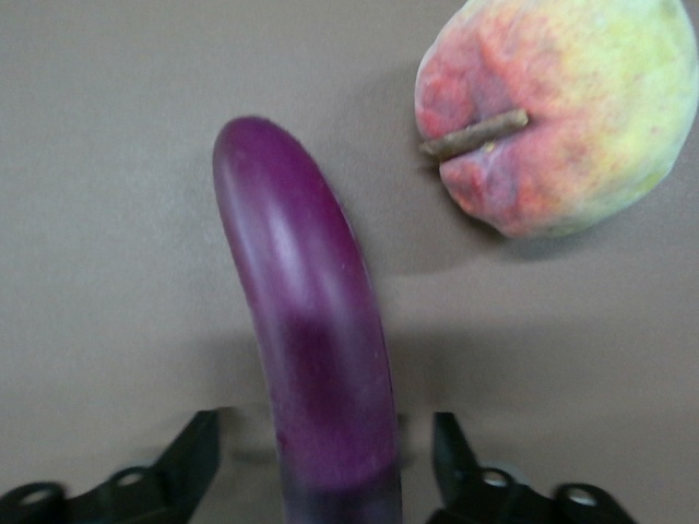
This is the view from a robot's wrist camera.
Give a pixel on the eggplant, and its distance along the optical axis in centimeters.

(312, 337), 12.1cm

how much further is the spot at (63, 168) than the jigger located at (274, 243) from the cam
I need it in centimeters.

no jigger in this image

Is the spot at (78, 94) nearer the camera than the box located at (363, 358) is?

box not visible

How far is the spot at (469, 78) from where the picture was taken (centimeters)?

12.0cm

